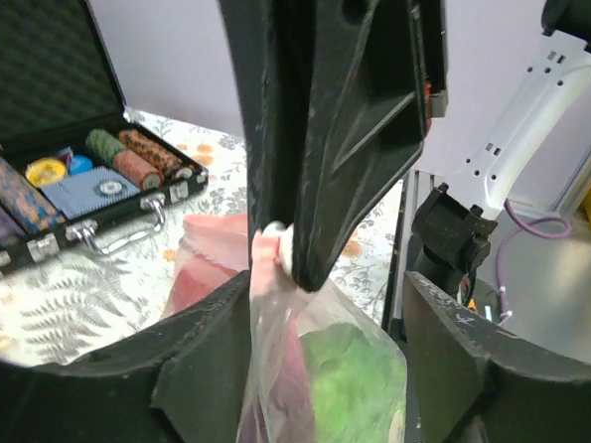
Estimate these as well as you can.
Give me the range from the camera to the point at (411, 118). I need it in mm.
It's 155 millimeters away.
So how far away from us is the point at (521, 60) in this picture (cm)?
About 65.0 centimeters.
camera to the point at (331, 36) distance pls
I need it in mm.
Roughly 117 millimeters from the viewpoint.
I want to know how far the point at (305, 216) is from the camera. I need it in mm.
It's roughly 121 millimeters from the lens.
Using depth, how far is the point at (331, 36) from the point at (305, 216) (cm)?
I get 5.0 centimeters.
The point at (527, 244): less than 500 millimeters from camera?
no
